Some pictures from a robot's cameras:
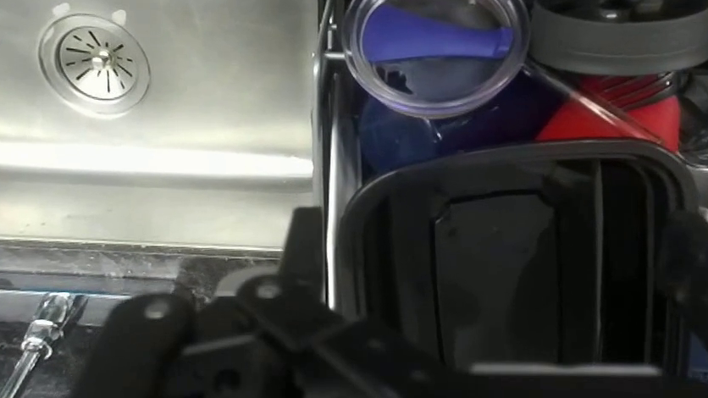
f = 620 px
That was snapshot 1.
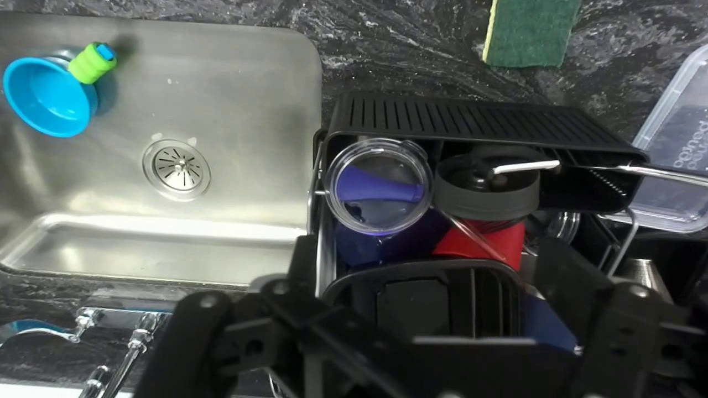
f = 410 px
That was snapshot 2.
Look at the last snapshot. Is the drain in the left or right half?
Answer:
left
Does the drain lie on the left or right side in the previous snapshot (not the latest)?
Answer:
left
